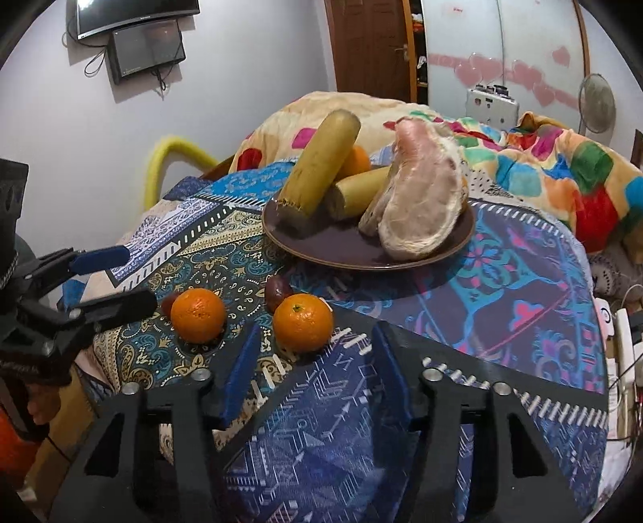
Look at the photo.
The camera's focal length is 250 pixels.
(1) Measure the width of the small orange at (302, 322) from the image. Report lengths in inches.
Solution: 1.2 in.
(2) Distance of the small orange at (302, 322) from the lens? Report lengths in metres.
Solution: 0.122 m.
